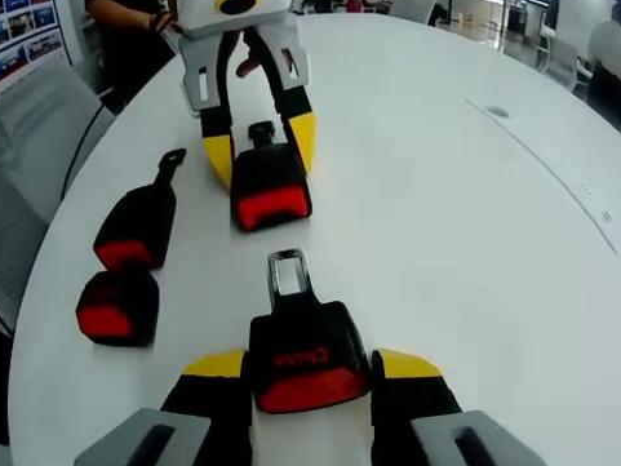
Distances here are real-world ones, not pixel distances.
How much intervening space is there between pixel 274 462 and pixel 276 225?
148 millimetres

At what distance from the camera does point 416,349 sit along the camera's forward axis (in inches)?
4.98

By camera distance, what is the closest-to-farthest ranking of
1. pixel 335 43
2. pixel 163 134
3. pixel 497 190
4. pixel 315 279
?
pixel 315 279 < pixel 497 190 < pixel 163 134 < pixel 335 43

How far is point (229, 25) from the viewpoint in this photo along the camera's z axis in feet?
0.46

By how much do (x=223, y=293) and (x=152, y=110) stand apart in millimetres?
416

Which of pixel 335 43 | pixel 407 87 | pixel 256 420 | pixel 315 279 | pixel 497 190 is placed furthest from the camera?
pixel 335 43

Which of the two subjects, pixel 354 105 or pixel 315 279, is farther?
pixel 354 105

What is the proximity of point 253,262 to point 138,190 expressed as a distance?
11.5cm

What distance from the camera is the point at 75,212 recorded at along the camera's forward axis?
0.23 metres

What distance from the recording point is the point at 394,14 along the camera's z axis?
119.9 centimetres

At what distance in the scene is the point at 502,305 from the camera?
135 millimetres

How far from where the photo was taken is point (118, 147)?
31.4 centimetres

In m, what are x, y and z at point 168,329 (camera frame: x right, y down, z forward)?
(-0.084, 0.058, 0.140)

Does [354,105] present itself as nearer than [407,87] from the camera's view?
Yes

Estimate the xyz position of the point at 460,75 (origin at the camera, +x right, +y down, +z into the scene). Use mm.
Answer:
(300, -312, 417)

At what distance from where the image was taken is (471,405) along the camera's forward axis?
0.10 meters

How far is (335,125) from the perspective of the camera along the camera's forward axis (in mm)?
282

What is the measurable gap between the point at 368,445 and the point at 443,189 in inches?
7.57

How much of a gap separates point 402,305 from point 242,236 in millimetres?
114

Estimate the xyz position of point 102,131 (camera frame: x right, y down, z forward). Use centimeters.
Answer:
(-38.3, -19.2, 37.3)

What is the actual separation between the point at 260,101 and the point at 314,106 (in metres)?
0.09

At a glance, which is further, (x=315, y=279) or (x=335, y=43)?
(x=335, y=43)

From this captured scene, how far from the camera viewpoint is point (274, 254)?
163 mm
